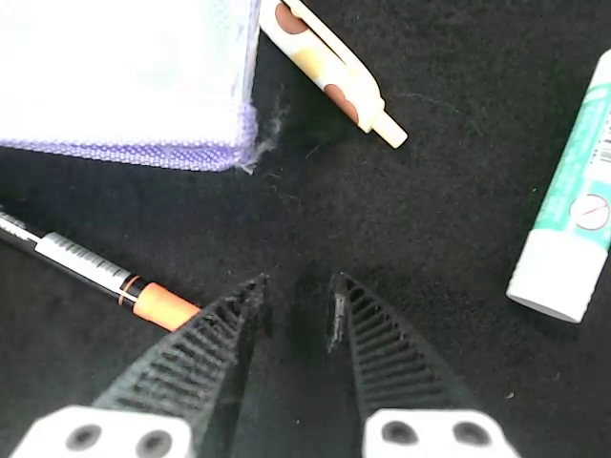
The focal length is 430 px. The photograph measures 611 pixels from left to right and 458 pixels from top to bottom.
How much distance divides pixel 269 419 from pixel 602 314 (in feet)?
0.369

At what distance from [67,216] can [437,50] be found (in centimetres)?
13.7

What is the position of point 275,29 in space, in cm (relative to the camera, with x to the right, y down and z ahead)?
(-0.8, -6.2, 13.7)

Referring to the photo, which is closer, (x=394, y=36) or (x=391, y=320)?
(x=391, y=320)

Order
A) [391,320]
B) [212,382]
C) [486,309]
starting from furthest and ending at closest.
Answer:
[486,309] → [391,320] → [212,382]

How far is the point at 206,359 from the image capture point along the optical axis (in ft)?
0.311

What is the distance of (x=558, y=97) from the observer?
0.473 ft

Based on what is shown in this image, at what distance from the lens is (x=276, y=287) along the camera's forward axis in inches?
5.63

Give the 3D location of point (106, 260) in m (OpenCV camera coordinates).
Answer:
(-0.064, 0.012, 0.143)

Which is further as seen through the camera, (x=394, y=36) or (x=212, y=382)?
(x=394, y=36)

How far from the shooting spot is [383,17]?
0.148 meters

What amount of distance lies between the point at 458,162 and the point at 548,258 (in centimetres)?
4.0

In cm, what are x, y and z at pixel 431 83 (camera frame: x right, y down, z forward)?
(4.5, -4.7, 14.6)

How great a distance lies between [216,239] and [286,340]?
0.134 feet

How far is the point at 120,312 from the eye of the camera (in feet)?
0.469

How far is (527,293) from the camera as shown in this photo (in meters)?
0.129

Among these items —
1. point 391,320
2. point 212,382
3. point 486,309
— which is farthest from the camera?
point 486,309

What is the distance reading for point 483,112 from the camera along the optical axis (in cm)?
14.5

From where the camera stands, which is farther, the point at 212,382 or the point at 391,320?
the point at 391,320

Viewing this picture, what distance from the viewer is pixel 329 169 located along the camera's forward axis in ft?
0.476

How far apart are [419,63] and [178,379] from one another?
12.3 cm

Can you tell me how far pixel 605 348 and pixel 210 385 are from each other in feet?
0.415

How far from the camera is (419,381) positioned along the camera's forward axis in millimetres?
90
